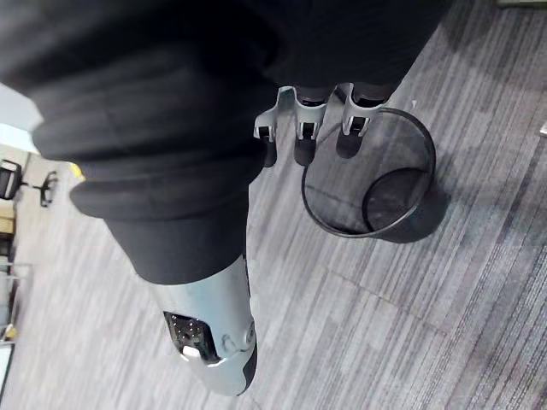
Input: Which lies at a shorter distance from the camera: the surface at column 120, row 336 or the surface at column 382, row 301?
Output: The surface at column 382, row 301 is nearer.
Input: In this picture, how far from the camera is the surface at column 426, row 71?
Output: Maybe 62.8 cm.
Input: Which is nearer to the camera, would you say: the surface at column 343, row 259 or the surface at column 454, row 254?
Output: Should be the surface at column 454, row 254.
Input: Please tell me the depth of the surface at column 431, row 222 as seen from the camera.
Output: That's 55.1 cm.
Input: If I'm looking through this camera, how far away is the surface at column 451, row 338?
Output: Looks like 50.1 cm.
Input: Straight-line distance, the surface at column 426, row 71 to the surface at column 454, row 254?
Output: About 44.4 cm.
